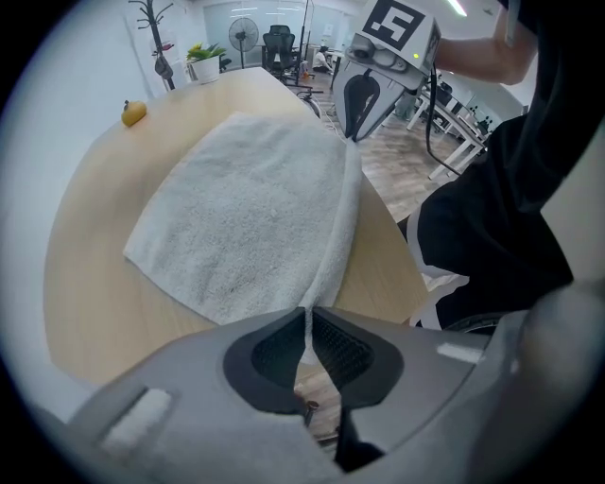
1. What's the camera depth reading for pixel [209, 149]? Round it.
17 cm
2. the depth at pixel [202, 128]? Round it.
19 cm
3. Quick one: pixel [228, 200] nearer the lens than pixel [401, 122]? True or false?
true
4. Please determine how far apart pixel [275, 207] and pixel [209, 149] are. Round it.
16 cm
